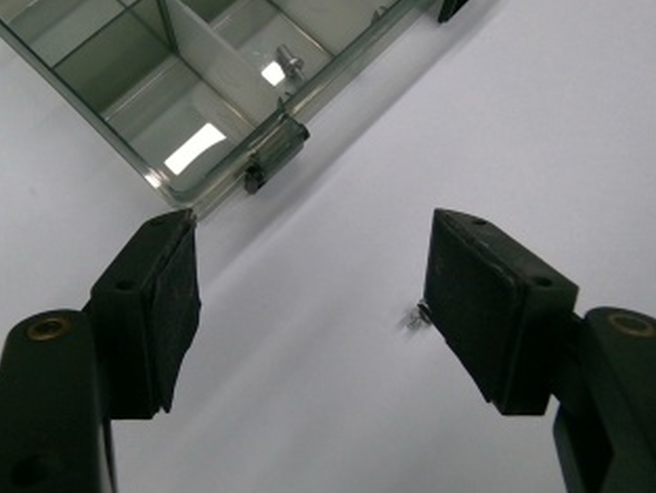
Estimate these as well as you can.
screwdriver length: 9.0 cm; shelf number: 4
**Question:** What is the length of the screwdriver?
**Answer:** The screwdriver is 9.0 cm long.

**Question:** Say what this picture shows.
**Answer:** Two black gripper fingers are spread open over a white surface, with a clear divided box at the top and a small shiny object near the right finger.

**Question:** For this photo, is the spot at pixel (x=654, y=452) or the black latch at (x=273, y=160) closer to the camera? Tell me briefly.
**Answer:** The spot at pixel (x=654, y=452), by the look of it.

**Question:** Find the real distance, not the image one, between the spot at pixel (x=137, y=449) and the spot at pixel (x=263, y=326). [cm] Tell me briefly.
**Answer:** Around 6.4 centimetres.

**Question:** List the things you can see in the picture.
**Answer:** Gripper fingers, clear compartment box, small metal parts, white surface

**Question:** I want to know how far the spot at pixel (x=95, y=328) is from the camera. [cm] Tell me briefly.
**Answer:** I'd say 7.0 centimetres.

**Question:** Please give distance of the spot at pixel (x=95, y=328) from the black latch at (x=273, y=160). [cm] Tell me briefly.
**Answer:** Approximately 10.1 centimetres.

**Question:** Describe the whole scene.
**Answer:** A pair of black gripper fingers reaches in from the lower left and lower right over a plain white surface. A transparent box divided into compartments sits at the upper left, with a small metal part inside one of them. Another small shiny object lies on the surface, partly hidden by the right finger.

